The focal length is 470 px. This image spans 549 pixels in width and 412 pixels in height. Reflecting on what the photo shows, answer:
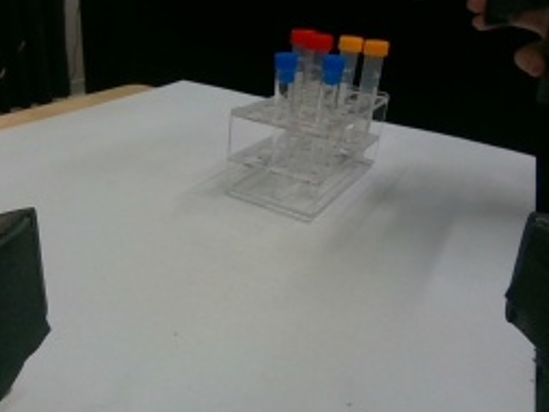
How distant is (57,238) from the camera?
1.000 feet

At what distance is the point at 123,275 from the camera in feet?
0.914

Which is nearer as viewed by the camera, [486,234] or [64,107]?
[486,234]

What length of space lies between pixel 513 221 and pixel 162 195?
0.954 ft

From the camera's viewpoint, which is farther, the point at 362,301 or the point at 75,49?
the point at 75,49

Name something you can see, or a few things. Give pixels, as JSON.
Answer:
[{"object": "clear rack", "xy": [303, 153]}]

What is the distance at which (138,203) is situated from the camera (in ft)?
1.188

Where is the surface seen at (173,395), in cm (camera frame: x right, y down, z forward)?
(-4.5, 8.4, 20.5)

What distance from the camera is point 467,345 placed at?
0.860ft

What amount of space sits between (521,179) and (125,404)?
0.448 meters

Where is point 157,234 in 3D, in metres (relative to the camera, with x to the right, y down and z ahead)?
(-0.082, 0.020, 0.326)

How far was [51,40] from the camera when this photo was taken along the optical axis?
241.4 centimetres

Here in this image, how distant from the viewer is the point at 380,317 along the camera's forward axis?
0.903 feet

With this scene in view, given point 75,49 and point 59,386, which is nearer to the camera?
point 59,386

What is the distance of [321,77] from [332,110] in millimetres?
28

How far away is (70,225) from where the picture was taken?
32.2 cm

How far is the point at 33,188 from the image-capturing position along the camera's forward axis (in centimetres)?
36.6

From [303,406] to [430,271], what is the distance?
15.1cm
